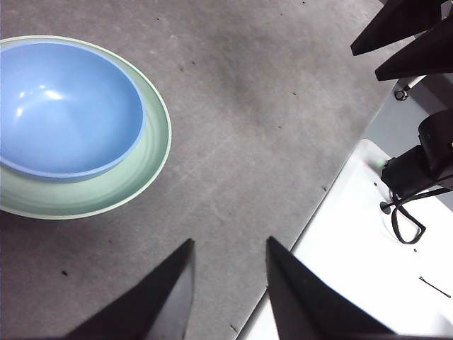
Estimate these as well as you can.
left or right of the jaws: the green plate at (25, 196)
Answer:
left
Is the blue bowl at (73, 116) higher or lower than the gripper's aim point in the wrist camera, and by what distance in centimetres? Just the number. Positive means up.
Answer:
1.2
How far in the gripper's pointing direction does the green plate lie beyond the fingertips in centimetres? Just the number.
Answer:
11.6
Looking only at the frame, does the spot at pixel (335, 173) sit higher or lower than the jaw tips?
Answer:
Higher
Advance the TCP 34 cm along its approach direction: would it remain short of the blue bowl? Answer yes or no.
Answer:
No
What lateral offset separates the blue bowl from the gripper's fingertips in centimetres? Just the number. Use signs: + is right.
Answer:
-15.1
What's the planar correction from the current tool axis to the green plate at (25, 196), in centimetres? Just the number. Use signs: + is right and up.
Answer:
-15.6, -3.3
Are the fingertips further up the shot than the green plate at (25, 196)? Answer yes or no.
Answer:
No
